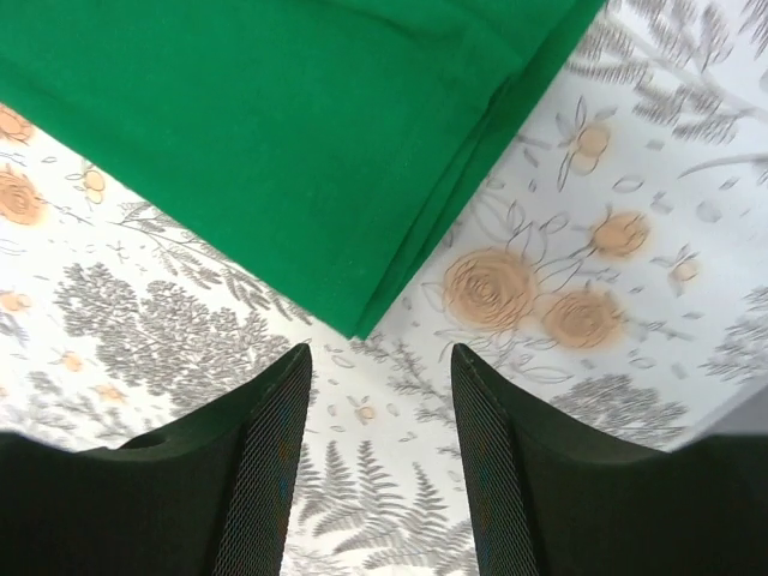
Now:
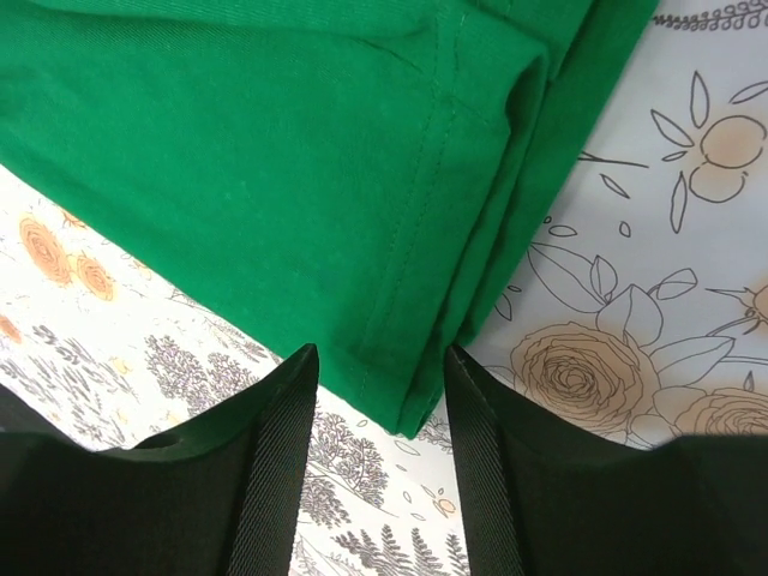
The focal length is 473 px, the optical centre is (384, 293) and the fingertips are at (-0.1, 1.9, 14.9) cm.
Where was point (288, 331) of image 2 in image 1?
[269, 248]
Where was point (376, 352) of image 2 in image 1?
[351, 266]
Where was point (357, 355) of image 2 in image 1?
[334, 267]
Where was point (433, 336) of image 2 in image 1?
[397, 255]
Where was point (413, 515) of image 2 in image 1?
[333, 428]
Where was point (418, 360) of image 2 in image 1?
[382, 275]
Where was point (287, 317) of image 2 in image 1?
[271, 236]
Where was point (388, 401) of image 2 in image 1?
[351, 307]
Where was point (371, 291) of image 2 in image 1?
[354, 216]
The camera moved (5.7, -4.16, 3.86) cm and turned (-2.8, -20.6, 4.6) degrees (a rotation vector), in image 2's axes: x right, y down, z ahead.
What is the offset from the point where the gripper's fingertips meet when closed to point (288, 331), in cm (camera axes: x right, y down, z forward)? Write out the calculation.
Match in image 1: (269, 248)
Lens distortion: small
Corrected for the turn = (269, 248) rotated by (2.8, 20.6, -4.6) degrees = (437, 228)
Parallax in x = 437 - 288 = 149 px
Pixels from centre = 437 - 384 = 53 px
Depth = (focal length * move right - pixels from centre * move ahead) / parallax = (473 * 5.7 - 53 * 3.86) / 149 = (2696.1 - 204.58) / 149 = 2491.52 / 149 = 16.7 cm
Right of the camera = (x - centre x) * depth / focal length = (288 - 384) * 16.7 / 473 = -3.4 cm
Down from the camera = (y - centre y) * depth / focal length = (331 - 293) * 16.7 / 473 = 1.3 cm
Offset = (right, down, depth) - fingertips = (-3.4, 1.3, 16.7) - (-0.1, 1.9, 14.9) = (-3.3, -0.6, 1.8) cm
Would the fingertips close on that exact spot? no
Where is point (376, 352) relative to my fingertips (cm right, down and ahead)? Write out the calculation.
Match in image 1: (351, 266)
Lens distortion: small
Corrected for the turn = (351, 266) rotated by (2.8, 20.6, -4.6) degrees = (522, 237)
Parallax in x = 522 - 376 = 146 px
Pixels from centre = 522 - 384 = 138 px
Depth = (focal length * move right - pixels from centre * move ahead) / parallax = (473 * 5.7 - 138 * 3.86) / 146 = (2696.1 - 532.68) / 146 = 2163.42 / 146 = 14.8 cm
Right of the camera = (x - centre x) * depth / focal length = (376 - 384) * 14.8 / 473 = -0.3 cm
Down from the camera = (y - centre y) * depth / focal length = (352 - 293) * 14.8 / 473 = 1.8 cm
Offset = (right, down, depth) - fingertips = (-0.3, 1.8, 14.8) - (-0.1, 1.9, 14.9) = (-0.2, -0.1, -0.1) cm
Would the fingertips close on that exact spot? yes
